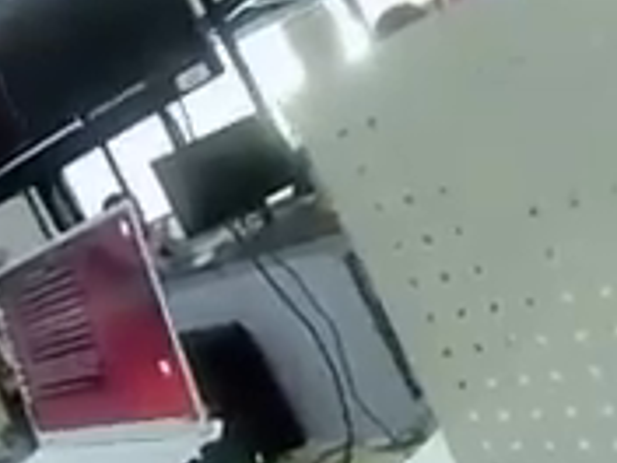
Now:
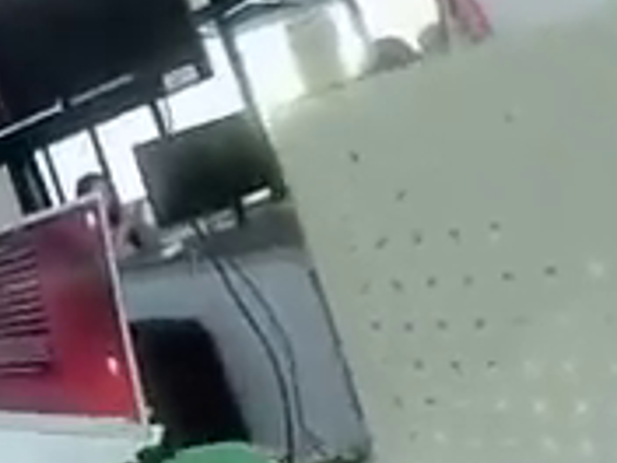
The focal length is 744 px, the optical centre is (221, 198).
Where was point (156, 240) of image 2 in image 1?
[187, 251]
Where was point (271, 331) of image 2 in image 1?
[316, 319]
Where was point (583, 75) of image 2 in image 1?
[574, 9]
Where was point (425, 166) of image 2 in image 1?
[439, 121]
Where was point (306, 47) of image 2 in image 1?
[307, 40]
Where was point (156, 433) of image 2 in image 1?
[216, 427]
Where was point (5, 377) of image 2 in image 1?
[59, 395]
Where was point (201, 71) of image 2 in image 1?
[212, 68]
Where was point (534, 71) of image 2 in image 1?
[528, 13]
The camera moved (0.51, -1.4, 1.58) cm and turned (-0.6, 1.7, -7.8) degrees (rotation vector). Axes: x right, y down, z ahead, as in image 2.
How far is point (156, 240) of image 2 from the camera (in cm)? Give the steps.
Same point in image 1: (187, 251)
Lens distortion: small
Corrected for the turn = (187, 251) rotated by (0.6, -1.7, 7.8) degrees = (159, 237)
Disparity in x = 159 − 156 = 3 px, too small to triangulate
Estimated depth ≈ 325.3 cm
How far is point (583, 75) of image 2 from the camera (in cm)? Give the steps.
Same point in image 1: (574, 9)
Lens distortion: too large to triangulate
Estimated depth ≈ 29.5 cm
